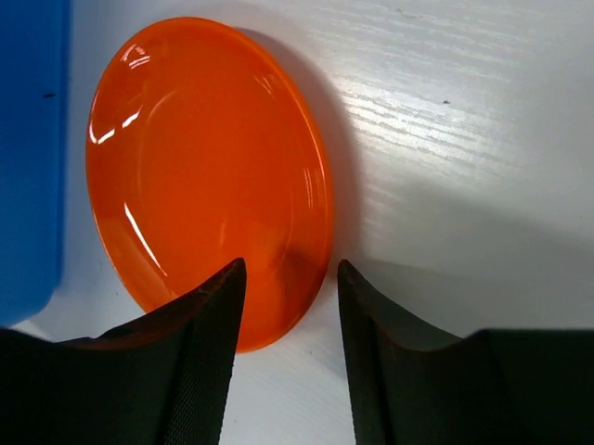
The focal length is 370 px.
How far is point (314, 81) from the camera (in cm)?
13.9
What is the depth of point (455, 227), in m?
0.125
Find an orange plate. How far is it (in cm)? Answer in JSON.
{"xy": [207, 167], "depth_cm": 16.8}
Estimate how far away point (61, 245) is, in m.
0.260
